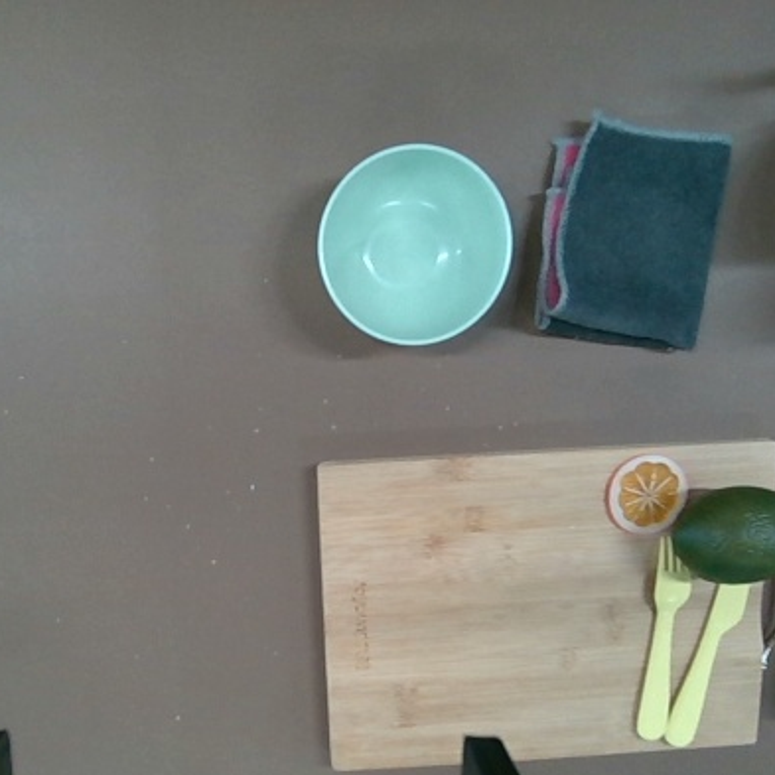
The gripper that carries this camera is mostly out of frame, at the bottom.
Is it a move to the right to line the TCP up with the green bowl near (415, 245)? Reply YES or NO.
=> YES
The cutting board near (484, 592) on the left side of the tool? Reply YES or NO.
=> NO
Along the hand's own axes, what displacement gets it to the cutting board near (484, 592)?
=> right 15.2cm / down 7.0cm / forward 38.4cm
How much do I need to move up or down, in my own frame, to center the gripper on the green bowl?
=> up 17.3cm
